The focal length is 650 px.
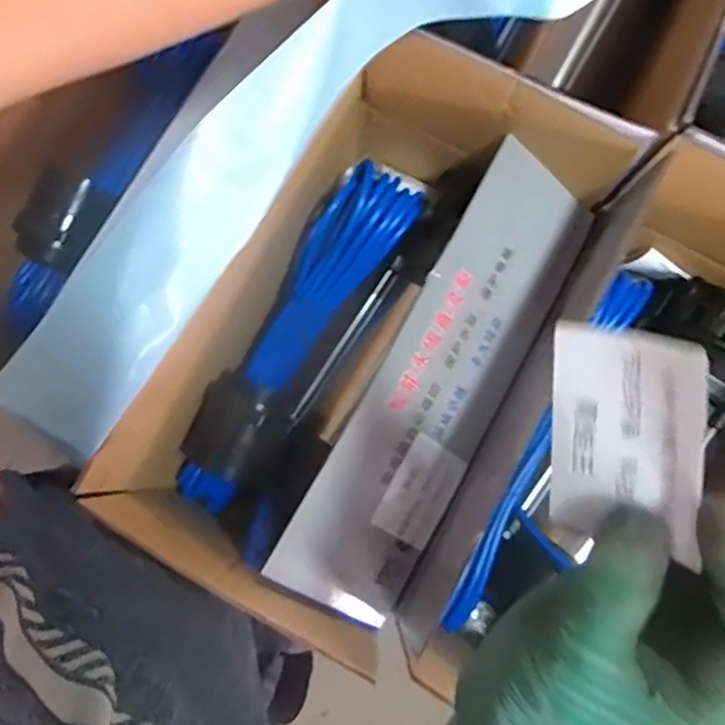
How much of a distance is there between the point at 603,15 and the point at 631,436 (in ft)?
1.870

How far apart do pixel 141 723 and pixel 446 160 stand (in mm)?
514

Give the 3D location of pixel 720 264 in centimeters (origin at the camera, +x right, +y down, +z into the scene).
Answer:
(31.0, -8.5, 56.6)

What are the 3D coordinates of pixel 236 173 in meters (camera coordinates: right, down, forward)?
(-0.074, -0.111, 0.384)

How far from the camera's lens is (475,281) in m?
0.518

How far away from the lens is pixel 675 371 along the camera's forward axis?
0.210 m

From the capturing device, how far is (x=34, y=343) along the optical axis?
1.339ft

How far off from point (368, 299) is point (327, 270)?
0.047 meters

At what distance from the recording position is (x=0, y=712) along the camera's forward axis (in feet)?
0.717

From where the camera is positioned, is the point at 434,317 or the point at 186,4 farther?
the point at 434,317

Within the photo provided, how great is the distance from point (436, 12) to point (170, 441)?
39.1 centimetres

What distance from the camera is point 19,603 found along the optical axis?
258 millimetres

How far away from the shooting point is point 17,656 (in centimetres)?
23.8

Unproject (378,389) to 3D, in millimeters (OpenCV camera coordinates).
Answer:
(12, 20, 489)

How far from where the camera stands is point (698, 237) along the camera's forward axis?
0.547 meters

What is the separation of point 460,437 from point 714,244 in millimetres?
269

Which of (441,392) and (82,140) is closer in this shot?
(441,392)

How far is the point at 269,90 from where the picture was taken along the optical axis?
0.369 metres

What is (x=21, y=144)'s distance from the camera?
0.539m

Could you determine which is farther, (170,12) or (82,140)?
(82,140)

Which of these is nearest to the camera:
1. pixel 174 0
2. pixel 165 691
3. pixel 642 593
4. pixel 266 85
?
pixel 642 593

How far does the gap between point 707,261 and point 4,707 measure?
58.6 centimetres

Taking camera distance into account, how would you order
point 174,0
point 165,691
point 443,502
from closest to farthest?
point 174,0 < point 165,691 < point 443,502
